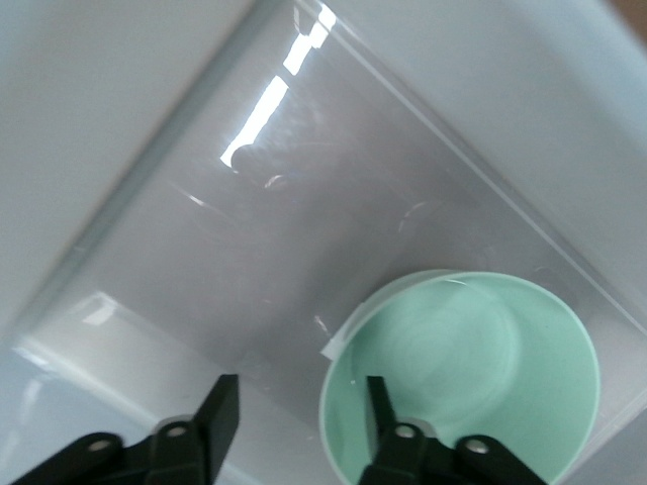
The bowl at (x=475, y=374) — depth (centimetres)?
~20.8 centimetres
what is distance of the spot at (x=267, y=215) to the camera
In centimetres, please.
~18.6 centimetres
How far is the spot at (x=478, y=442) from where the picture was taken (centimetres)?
~10.6 centimetres
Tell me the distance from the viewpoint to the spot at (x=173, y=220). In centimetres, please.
~18.5 centimetres
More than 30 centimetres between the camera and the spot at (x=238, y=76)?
no
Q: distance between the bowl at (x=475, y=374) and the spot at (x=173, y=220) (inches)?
~6.8 inches
